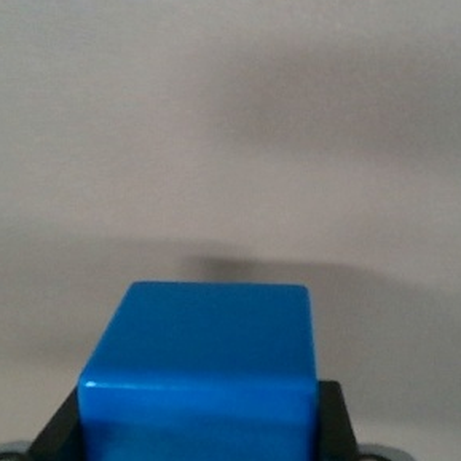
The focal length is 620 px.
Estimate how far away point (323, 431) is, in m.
0.129
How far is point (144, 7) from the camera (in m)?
0.177
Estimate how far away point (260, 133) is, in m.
0.185
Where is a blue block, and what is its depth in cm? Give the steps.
Location: (197, 382)
Edge pixels: (81, 420), (314, 425)
Span in pixels = √((314 - 81)² + (425 - 420)²) = 233 px
True span ≈ 4.8 cm
Depth = focal length × true span / span in pixels = 620 × 4.8 / 233 = 12.8 cm
